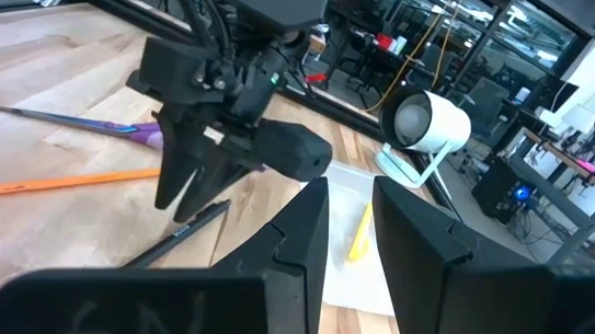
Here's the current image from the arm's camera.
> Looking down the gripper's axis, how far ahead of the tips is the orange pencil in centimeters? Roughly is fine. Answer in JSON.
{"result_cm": 13}
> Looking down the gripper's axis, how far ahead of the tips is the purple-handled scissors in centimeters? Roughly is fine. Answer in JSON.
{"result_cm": 26}
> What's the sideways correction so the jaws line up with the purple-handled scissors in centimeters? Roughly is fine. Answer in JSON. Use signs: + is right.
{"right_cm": -21}
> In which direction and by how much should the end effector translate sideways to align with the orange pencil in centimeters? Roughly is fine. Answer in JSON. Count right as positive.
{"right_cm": -24}
